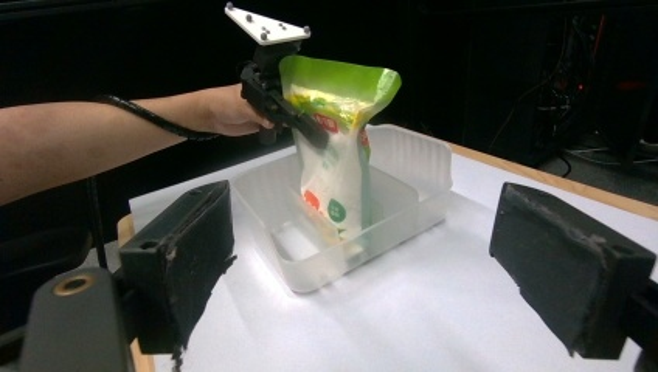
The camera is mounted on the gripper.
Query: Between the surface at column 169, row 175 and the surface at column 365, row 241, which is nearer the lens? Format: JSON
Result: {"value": "surface at column 365, row 241"}
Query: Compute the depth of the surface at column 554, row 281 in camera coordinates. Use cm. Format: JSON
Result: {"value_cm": 7.5}
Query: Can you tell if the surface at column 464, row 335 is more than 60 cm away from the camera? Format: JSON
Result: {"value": false}
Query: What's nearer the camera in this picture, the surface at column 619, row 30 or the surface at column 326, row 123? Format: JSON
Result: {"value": "surface at column 326, row 123"}
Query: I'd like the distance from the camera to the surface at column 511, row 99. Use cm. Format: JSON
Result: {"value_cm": 144.3}
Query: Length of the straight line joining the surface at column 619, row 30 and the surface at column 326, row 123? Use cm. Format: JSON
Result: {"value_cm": 192.7}
